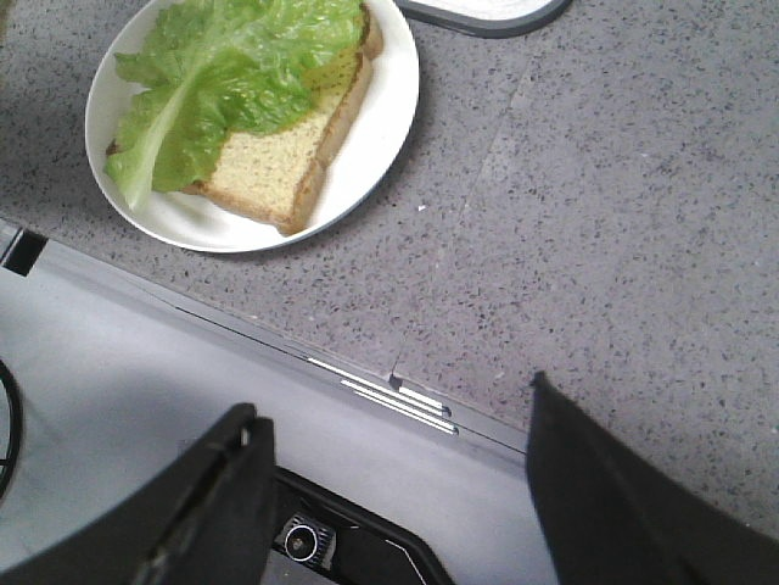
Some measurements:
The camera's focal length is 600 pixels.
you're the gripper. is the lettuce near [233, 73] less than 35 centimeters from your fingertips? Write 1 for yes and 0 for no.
1

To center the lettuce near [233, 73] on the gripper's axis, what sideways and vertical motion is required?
8.2 centimeters to the left, 6.1 centimeters up

